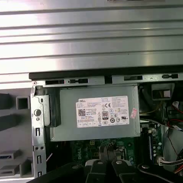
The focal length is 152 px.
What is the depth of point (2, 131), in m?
0.367
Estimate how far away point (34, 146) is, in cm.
20.6
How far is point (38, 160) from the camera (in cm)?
20.6
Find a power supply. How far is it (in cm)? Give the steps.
Location: (98, 114)
Edges: (92, 86), (95, 138)
Size in pixels = √((95 - 92)² + (138 - 86)²) = 52 px
Physical size ≈ 7.7 cm
Depth = focal length × physical size / size in pixels = 152 × 7.7 / 52 = 22.5 cm
